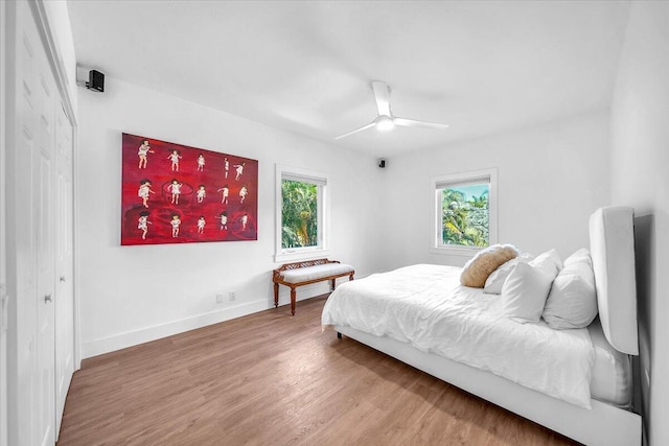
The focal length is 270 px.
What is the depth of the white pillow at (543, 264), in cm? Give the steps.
Edge pixels: (535, 257), (558, 274)
Physical size ≈ 22.3 cm
Size in the image = √((558 − 535)² + (274 − 257)²) = 29 px
Depth = focal length × physical size ÷ size in the image = 270 × 22.3 ÷ 29 = 207.6 cm
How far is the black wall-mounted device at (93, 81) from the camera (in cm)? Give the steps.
Edge pixels: (95, 69), (95, 91)
Physical size ≈ 18.7 cm
Size in the image = 91 − 69 = 22 px
Depth = focal length × physical size ÷ size in the image = 270 × 18.7 ÷ 22 = 229.5 cm
